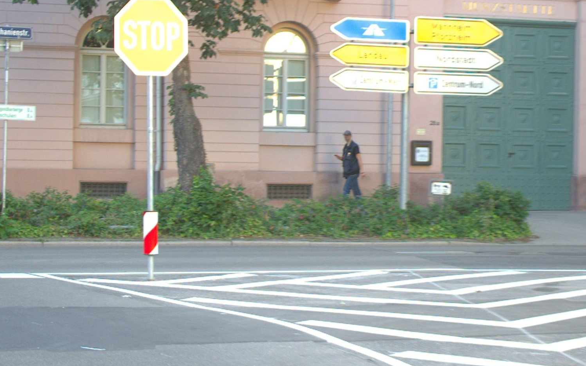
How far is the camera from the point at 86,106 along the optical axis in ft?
96.2

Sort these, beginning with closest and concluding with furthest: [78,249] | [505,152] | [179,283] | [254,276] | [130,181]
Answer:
[179,283] < [254,276] < [78,249] < [130,181] < [505,152]

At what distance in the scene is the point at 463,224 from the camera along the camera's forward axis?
24717 millimetres

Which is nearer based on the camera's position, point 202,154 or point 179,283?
point 179,283

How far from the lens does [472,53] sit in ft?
83.3

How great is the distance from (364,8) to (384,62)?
213 inches

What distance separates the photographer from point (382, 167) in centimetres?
3033

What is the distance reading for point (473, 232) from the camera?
24.7 meters

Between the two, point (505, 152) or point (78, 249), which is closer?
point (78, 249)

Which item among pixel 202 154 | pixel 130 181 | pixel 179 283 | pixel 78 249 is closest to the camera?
pixel 179 283

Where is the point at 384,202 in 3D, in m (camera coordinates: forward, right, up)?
(26.05, 1.76, -0.38)

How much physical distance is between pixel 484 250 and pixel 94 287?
8.43 metres

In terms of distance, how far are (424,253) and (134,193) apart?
24.9ft

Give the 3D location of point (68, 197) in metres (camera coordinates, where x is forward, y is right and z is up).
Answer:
(24.32, -4.06, -0.26)

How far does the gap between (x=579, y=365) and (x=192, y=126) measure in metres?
15.2

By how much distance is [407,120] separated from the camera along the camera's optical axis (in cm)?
3042

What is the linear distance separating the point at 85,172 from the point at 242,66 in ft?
13.5

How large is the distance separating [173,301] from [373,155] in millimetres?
16377

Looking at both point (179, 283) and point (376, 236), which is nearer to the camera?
point (179, 283)

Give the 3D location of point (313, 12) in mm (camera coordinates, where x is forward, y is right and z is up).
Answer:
(29851, 443, 3765)

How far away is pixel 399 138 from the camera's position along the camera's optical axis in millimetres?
30364

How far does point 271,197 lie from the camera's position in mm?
24578

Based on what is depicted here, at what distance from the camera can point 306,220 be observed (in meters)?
24.7
